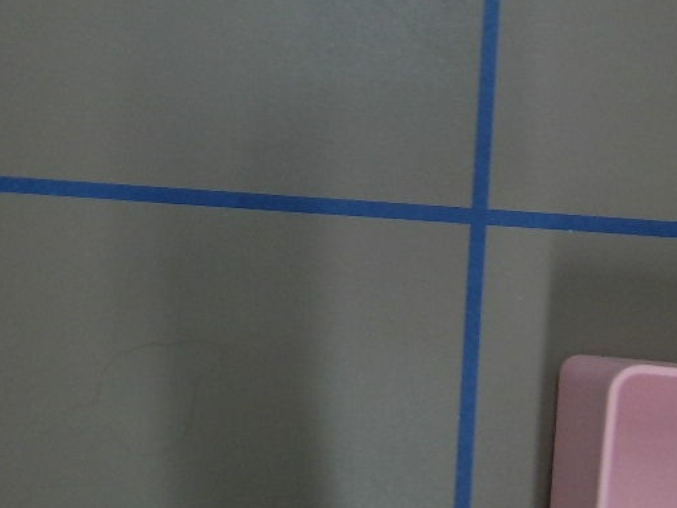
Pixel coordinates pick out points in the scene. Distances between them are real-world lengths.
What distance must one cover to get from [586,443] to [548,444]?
0.073 m

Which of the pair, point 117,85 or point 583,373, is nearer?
point 583,373

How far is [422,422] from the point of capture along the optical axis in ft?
1.231

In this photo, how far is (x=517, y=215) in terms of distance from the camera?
37.6cm

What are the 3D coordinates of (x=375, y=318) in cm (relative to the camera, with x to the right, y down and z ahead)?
(2.3, 4.0, 37.8)

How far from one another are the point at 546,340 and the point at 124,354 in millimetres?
261

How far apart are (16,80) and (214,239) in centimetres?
16.4

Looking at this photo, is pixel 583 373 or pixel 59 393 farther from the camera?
pixel 59 393

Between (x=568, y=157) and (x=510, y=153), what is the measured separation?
1.42 inches

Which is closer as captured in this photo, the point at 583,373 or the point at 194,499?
the point at 583,373

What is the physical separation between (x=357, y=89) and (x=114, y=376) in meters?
0.234

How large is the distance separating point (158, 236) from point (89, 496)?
0.544 feet

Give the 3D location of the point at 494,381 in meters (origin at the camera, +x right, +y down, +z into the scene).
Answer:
(0.095, 0.078, 0.373)

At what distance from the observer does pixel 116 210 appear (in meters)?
0.389

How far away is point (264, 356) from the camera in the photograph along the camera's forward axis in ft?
1.251

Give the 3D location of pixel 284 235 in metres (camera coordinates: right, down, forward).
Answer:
(-0.033, -0.012, 0.383)

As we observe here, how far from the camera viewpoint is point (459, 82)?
38.0 centimetres

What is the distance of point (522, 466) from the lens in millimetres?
371

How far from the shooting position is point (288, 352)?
1.249 feet

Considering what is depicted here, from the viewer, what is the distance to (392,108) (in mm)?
382

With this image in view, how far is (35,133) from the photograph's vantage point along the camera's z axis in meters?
0.394
